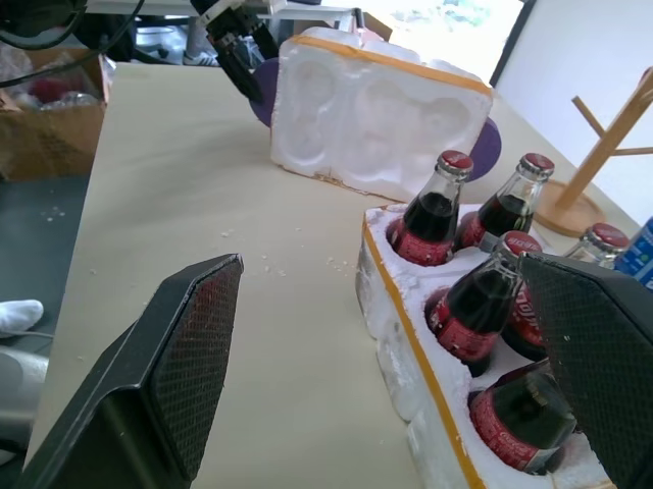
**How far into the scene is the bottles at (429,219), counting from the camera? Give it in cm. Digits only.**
33.3

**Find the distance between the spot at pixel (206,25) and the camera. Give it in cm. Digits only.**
46.4

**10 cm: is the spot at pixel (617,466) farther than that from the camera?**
No.

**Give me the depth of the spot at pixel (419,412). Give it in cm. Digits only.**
28.8

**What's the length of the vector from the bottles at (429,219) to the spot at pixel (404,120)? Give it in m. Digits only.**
0.203

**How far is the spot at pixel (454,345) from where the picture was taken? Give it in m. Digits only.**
0.290

